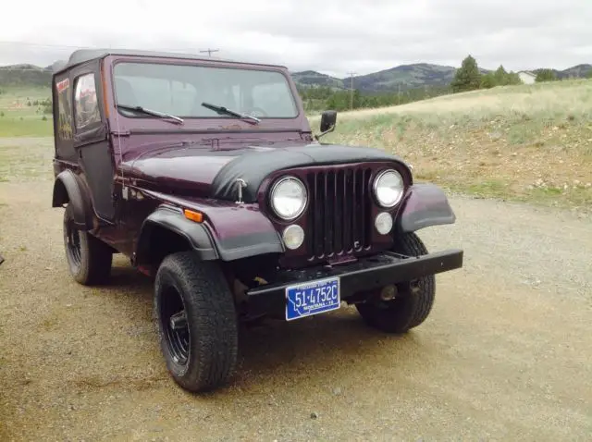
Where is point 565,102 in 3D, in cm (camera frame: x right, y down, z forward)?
(869, -383, 1848)

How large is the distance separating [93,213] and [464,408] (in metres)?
3.05

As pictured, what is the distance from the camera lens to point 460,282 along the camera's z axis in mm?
5219

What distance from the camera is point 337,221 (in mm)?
3152

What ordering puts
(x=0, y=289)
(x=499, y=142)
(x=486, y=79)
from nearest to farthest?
1. (x=0, y=289)
2. (x=499, y=142)
3. (x=486, y=79)

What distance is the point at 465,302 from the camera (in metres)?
4.66

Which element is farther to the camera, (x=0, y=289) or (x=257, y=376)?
(x=0, y=289)

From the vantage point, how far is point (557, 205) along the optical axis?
364 inches

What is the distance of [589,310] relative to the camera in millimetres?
4488

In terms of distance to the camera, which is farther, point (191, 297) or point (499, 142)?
point (499, 142)

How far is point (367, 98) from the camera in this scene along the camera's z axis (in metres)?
79.0

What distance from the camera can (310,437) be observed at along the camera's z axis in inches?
109

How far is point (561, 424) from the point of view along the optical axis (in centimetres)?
285

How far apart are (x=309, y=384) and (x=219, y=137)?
72.9 inches

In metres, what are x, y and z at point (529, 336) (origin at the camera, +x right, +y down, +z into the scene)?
(1.62, 0.80, 3.97)

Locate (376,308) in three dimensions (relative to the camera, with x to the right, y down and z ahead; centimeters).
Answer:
(57, 61, 401)

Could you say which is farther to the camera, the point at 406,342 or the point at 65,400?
the point at 406,342

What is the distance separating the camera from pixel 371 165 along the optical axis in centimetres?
320

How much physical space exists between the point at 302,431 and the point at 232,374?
24.7 inches

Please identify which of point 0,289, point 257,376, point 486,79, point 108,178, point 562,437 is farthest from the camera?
point 486,79

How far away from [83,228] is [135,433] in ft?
7.19

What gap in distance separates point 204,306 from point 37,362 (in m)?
1.39

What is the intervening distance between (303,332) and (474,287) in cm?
187
